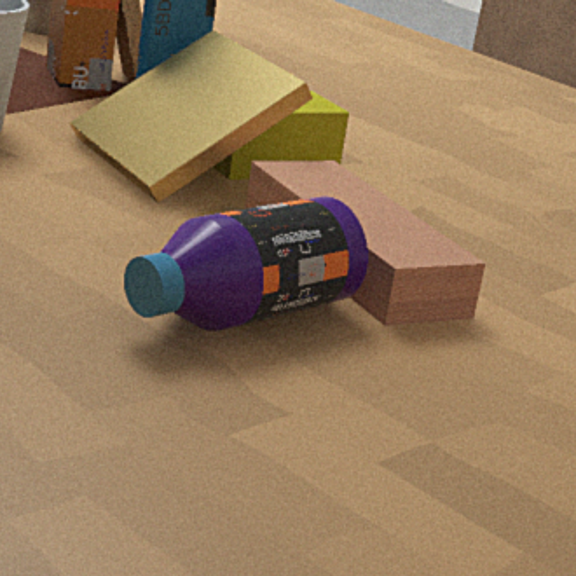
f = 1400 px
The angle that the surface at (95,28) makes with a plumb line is 0 degrees.
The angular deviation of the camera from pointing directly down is 68 degrees.
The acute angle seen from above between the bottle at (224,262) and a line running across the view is 44 degrees.
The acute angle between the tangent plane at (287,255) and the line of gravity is 31 degrees.
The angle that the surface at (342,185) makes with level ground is 0 degrees.
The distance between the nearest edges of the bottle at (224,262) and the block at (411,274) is 9 mm.
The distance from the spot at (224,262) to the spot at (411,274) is 116 mm.
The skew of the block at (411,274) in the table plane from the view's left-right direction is 62 degrees.
